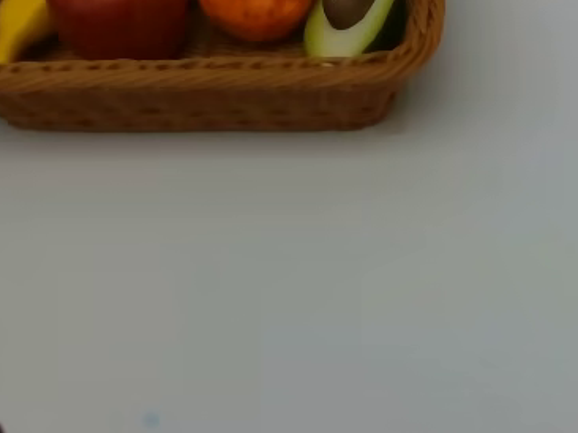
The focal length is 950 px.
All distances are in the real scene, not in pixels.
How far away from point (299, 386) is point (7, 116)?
24.7cm

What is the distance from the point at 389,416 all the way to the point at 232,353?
83mm

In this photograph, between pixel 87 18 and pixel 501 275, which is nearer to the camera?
pixel 501 275

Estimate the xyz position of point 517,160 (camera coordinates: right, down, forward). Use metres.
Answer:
(0.126, -0.031, 0.517)

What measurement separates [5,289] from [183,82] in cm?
14.0

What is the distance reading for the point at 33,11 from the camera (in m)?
0.573

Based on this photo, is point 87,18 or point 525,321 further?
point 87,18

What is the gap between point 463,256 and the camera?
18.74 inches

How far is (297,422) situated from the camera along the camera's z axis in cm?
42.5

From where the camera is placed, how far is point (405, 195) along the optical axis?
1.675 ft

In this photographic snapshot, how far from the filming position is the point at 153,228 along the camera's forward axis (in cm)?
51.8

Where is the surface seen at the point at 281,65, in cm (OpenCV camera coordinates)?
(-0.4, -7.8, 49.6)

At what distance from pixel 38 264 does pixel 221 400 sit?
0.136m

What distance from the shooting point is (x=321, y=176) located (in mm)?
528

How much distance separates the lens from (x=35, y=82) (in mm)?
508

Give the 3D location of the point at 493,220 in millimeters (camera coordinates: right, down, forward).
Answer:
(107, 2, 490)

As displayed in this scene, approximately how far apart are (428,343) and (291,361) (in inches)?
2.57

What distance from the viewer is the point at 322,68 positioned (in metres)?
0.488

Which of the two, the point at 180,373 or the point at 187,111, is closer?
the point at 180,373

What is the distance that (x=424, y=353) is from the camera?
0.441 m

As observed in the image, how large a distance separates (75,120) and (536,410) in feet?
1.003
